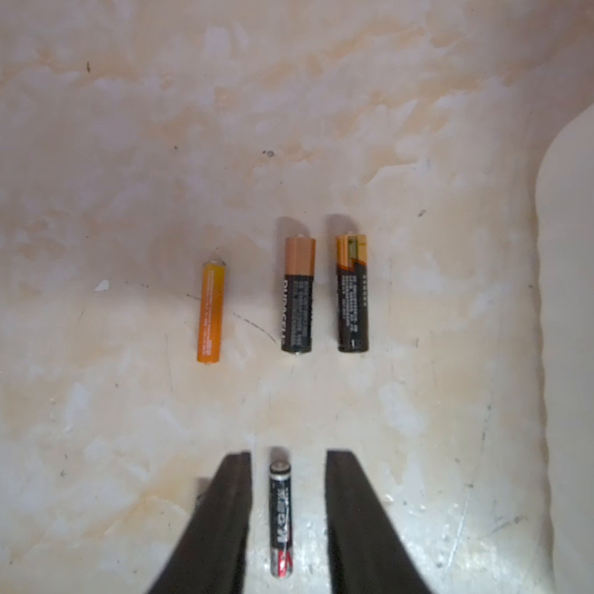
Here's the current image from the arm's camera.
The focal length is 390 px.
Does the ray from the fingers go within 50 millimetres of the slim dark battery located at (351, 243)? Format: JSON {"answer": true}
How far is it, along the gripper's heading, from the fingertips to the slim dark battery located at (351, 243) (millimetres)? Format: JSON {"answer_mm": 95}
